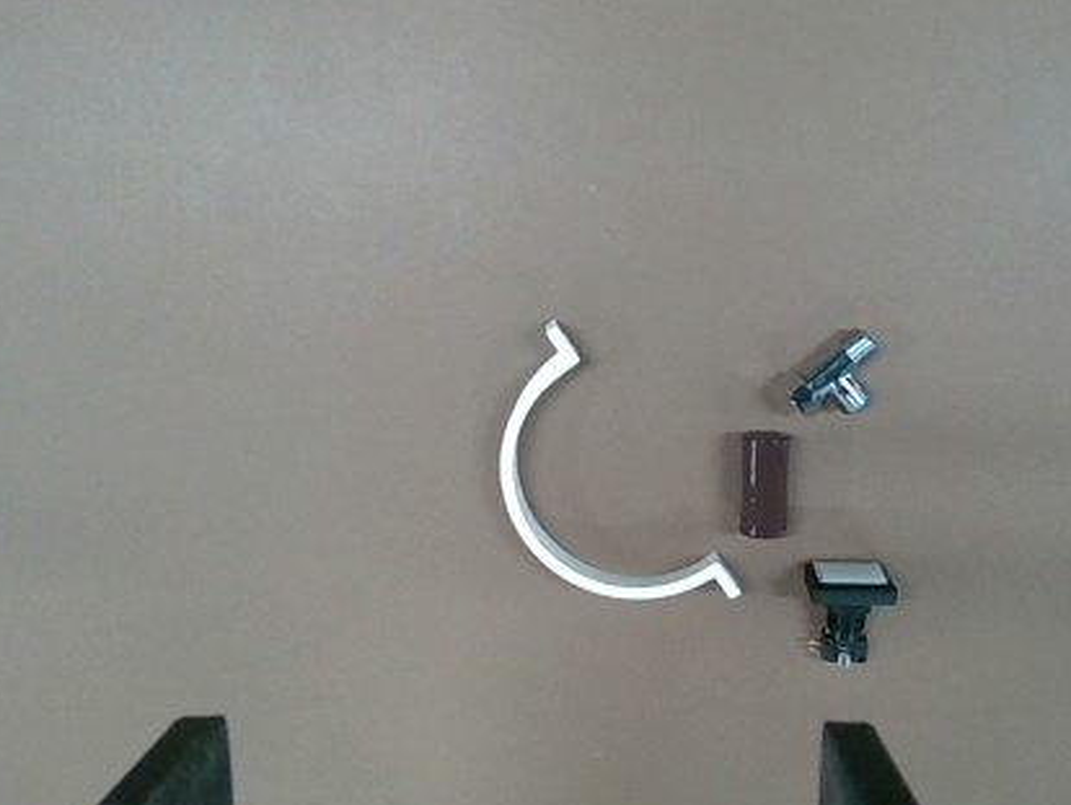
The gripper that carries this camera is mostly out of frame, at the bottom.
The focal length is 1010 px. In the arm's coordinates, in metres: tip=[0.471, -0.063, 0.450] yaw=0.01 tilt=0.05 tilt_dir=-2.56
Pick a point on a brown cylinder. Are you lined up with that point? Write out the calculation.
Brown cylinder: pixel (767, 451)
Spot straight below the gripper: (600, 417)
Gap right in the image ≈ 0.099 m
Gap up in the image ≈ -0.019 m
Image right, in the arm's axes = (cos(yaw), sin(yaw)) = (cos(0.01), sin(0.01)) = (1.000, 0.010)
Image up, in the arm's axes = (-sin(yaw), cos(yaw)) = (-0.010, 1.000)
Move = gap right × image right + gap up × image up = 0.099 × (1.000, 0.010) + (-0.019) × (-0.010, 1.000) = (0.099, -0.018) m
Target = tip + move = (0.471, -0.063) + (0.099, -0.018) = (0.570, -0.081) m
Distance to move = √(0.099² + (-0.018)²) = 0.101 m
Lined up (within 0.02 m)? 0.101 ≥ 0.02, so no
